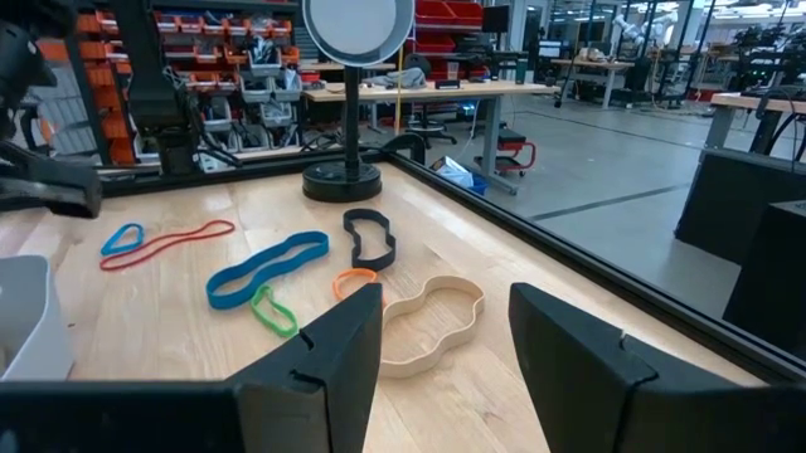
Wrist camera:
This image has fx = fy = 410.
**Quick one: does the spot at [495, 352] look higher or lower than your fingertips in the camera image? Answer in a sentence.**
The spot at [495, 352] is lower in the camera image.

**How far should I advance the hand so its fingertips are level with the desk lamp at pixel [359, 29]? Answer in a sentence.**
Ignoring sideways offset, the desk lamp at pixel [359, 29] is ahead of the fingertips along the gripper's axis by 41.6 centimeters.

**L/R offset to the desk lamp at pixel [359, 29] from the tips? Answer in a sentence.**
The lateral move that lines the hand up with the desk lamp at pixel [359, 29] is 6.3 centimeters to the left.

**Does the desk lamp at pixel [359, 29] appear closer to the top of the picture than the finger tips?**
Yes.

